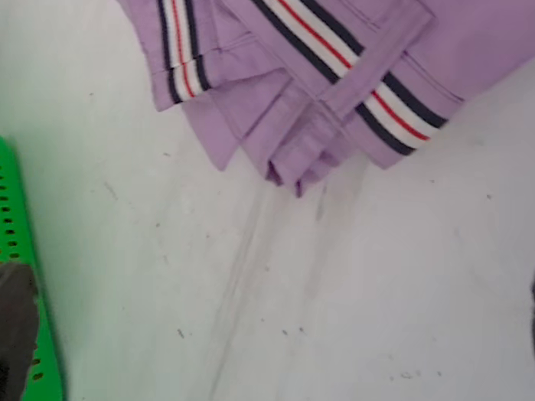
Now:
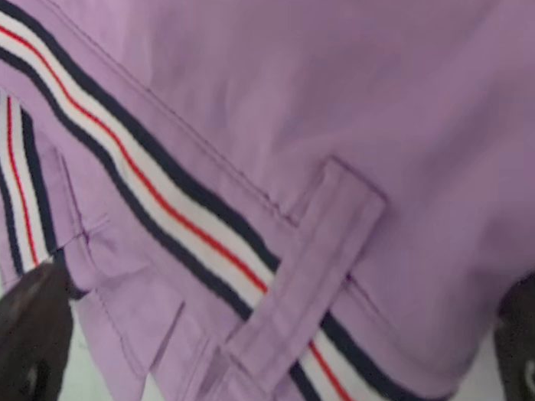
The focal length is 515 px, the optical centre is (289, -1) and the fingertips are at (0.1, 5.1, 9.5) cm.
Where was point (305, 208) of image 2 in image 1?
[387, 18]
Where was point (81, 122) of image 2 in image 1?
out of view
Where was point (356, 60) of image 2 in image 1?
out of view
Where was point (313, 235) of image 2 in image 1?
[389, 30]
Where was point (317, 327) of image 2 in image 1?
[380, 81]
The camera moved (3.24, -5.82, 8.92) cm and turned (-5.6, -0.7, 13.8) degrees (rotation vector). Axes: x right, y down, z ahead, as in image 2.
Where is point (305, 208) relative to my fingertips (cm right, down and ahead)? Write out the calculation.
Match in image 1: (387, 18)
Lens distortion: small
Corrected for the turn = (387, 18) rotated by (5.6, 0.7, -13.8) degrees = (389, -57)
Shift in y = -57 − 208 = -265 px
Pixels from centre = -57 − (-1) = -56 px
Depth = (focal length × move down − pixels from centre × move ahead) / shift = (515 × (-5.82) − (-56) × 8.92) / (-265) = (-2997.3 − (-499.52)) / (-265) = -2497.78 / (-265) = 9.4 cm
Right of the camera ≈ 0.3 cm
Down from the camera ≈ 3.6 cm
From the fingertips = (right, down, depth) − fingertips = (0.3, 3.6, 9.4) − (0.1, 5.1, 9.5) = (0.2, -1.5, -0.1) cm
Would the fingertips close on that exact spot? maybe
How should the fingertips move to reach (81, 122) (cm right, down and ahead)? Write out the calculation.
Match in image 1: out of view, so can't triangulate
Depth ≈ 13.5 cm
Right of the camera ≈ -5.5 cm
Down from the camera ≈ 3.0 cm
From the fingertips = (right, down, depth) − fingertips = (-5.5, 3.0, 13.5) − (0.1, 5.1, 9.5) = (-5.6, -2.1, 4.0) cm
Would the fingertips close on that exact spot? no
